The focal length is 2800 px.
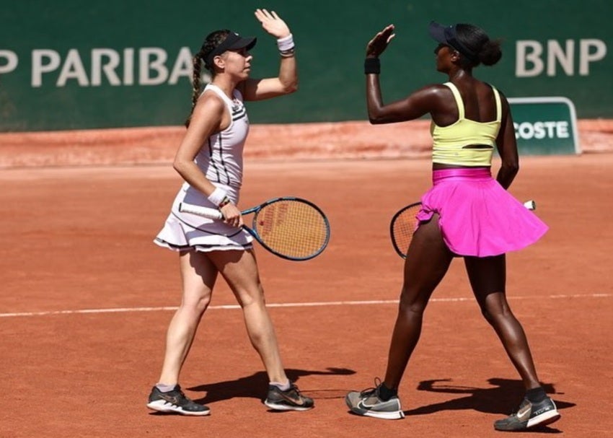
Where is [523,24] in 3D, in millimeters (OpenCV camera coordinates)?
(3404, -3048, 43906)

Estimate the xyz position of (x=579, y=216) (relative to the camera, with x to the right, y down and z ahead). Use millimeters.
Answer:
(3089, -24, 31734)

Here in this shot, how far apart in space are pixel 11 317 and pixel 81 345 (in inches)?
85.2

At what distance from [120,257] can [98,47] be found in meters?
14.8

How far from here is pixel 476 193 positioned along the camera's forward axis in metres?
14.7

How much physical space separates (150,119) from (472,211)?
28.2m

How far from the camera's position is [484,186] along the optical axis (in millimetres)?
14758

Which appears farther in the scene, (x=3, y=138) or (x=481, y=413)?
(x=3, y=138)

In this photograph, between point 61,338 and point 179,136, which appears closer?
point 61,338

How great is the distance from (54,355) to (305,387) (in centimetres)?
233

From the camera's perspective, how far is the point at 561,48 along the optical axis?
44.4m

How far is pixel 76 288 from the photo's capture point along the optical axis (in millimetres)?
23656

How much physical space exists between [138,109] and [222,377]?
2517 cm

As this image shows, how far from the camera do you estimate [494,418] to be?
15.3 m

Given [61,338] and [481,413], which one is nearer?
[481,413]

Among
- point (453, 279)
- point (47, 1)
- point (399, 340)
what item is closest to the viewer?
point (399, 340)

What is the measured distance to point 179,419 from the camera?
50.0 feet

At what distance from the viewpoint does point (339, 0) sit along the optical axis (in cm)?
4287

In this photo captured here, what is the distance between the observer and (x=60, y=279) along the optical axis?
80.3 ft

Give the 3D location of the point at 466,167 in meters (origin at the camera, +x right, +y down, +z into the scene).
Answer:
(0.84, -0.27, 14.69)

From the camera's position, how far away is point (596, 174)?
127ft

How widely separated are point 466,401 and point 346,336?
380 cm

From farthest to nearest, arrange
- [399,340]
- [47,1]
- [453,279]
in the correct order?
[47,1] → [453,279] → [399,340]
